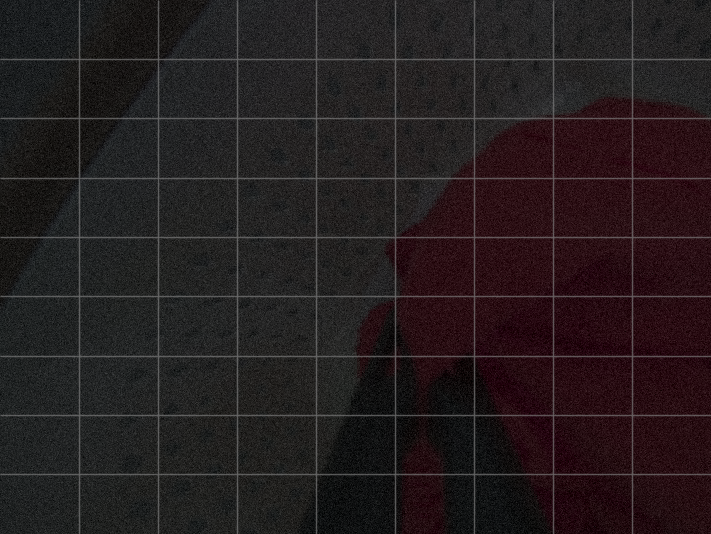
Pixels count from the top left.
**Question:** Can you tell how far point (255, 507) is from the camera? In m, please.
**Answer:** 0.19 meters

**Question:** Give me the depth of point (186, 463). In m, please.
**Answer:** 0.18 meters

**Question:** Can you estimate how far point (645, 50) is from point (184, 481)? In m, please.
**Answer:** 0.27 meters

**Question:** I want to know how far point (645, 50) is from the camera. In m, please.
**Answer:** 0.19 meters

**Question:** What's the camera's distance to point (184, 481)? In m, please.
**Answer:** 0.17 meters

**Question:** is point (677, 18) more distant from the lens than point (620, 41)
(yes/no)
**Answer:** no

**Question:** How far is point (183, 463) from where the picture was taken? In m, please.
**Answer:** 0.18 meters

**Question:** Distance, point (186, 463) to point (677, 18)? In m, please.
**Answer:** 0.26 meters

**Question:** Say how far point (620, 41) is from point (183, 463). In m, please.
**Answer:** 0.26 meters

